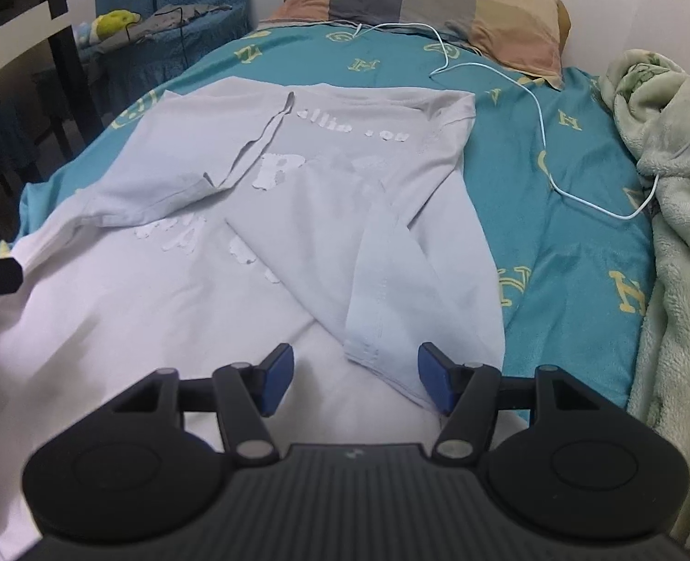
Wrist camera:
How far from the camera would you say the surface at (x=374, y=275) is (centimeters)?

It's 19.8 centimeters away.

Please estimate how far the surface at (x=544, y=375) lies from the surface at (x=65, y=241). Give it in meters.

Looks like 0.309 meters.

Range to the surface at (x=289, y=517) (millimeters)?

About 41 millimeters.

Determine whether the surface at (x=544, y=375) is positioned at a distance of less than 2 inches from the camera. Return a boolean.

false

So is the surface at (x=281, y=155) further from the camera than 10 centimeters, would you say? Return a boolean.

true

